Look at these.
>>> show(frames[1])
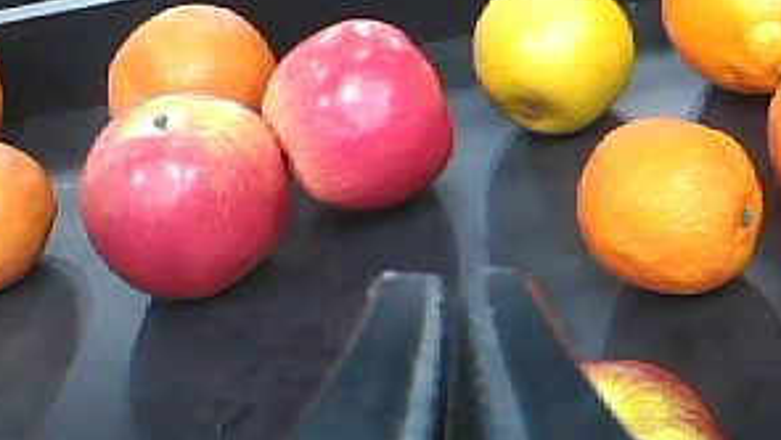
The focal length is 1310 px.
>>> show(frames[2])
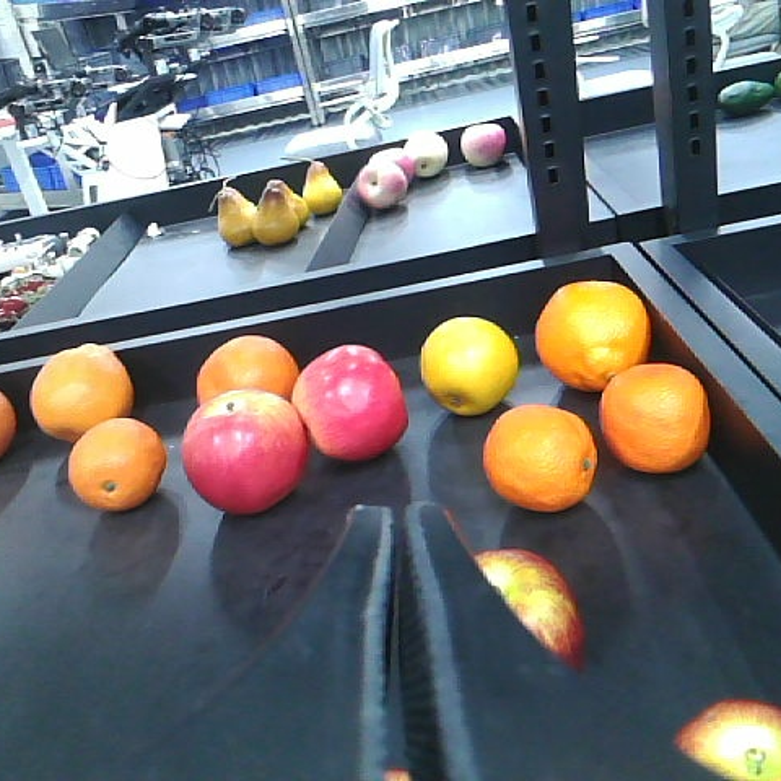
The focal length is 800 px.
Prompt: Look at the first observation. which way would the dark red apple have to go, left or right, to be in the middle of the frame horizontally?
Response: Right

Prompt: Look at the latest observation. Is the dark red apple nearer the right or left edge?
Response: Left

